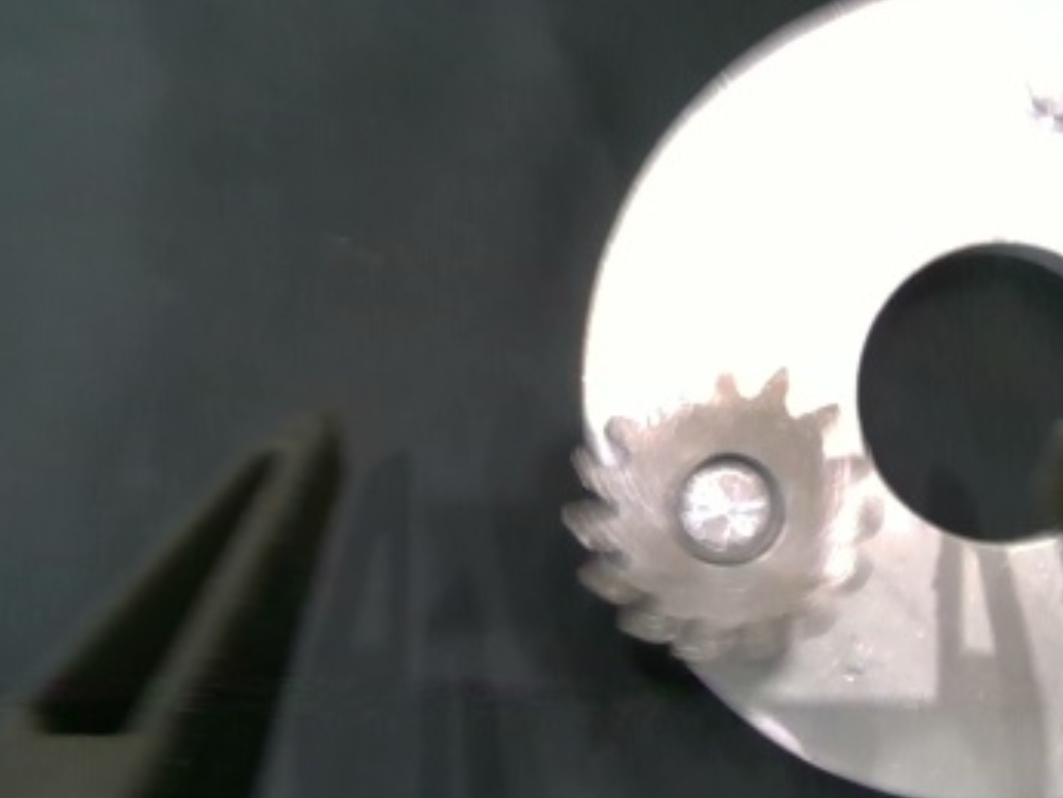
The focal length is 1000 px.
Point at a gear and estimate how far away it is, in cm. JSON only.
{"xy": [722, 525], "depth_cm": 14.3}
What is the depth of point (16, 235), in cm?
16.9
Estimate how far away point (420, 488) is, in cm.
17.1
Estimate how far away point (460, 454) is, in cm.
17.1
